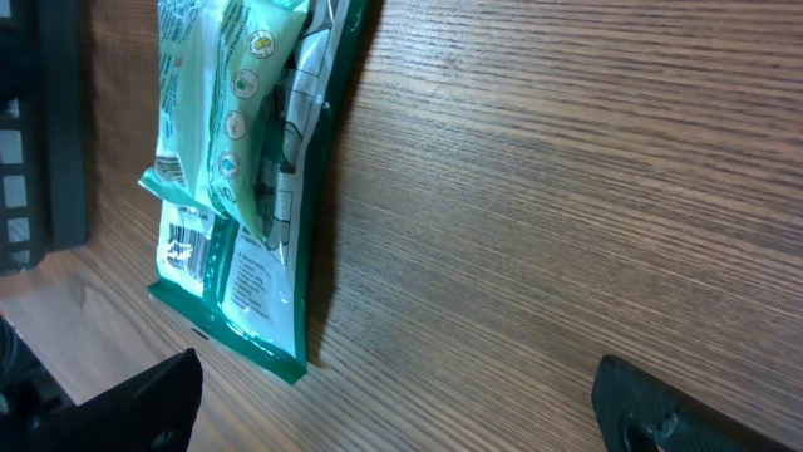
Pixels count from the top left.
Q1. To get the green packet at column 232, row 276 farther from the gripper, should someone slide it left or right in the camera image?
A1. Left.

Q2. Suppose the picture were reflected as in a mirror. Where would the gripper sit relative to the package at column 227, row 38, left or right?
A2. Left.

